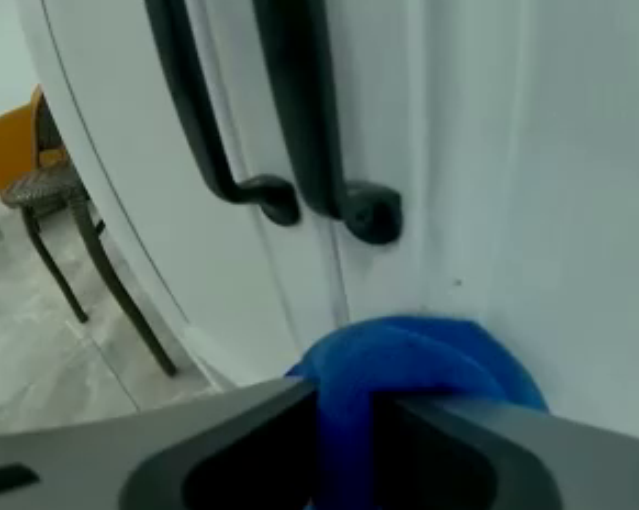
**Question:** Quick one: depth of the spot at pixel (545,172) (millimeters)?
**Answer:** ~55 mm.

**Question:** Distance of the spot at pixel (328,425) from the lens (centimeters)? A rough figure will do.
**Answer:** ~10 cm.

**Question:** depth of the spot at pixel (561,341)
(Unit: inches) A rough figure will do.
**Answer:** ~3 in.

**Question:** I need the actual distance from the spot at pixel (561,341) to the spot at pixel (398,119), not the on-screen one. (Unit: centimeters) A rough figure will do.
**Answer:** ~7 cm.

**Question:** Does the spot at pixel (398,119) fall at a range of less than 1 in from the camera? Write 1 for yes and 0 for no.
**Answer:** 0

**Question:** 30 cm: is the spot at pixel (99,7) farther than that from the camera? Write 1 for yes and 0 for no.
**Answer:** 0

